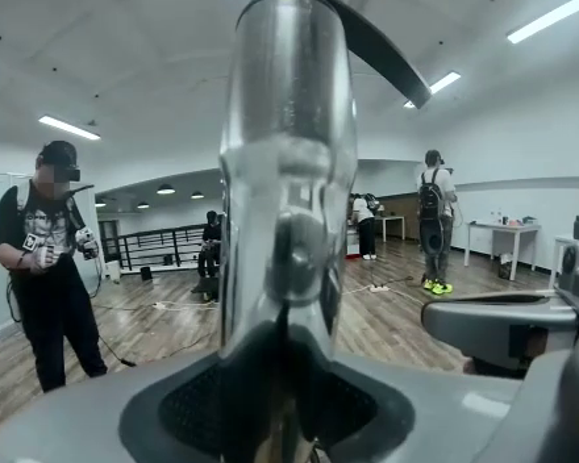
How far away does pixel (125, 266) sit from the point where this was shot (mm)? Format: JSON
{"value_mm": 3946}
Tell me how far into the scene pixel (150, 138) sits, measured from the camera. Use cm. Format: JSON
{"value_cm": 361.9}
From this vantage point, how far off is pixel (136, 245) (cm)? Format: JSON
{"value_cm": 409.8}
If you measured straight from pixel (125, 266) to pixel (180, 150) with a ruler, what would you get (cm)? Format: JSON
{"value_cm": 319.4}
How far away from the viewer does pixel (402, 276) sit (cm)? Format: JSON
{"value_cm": 293.6}
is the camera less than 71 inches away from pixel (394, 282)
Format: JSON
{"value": false}
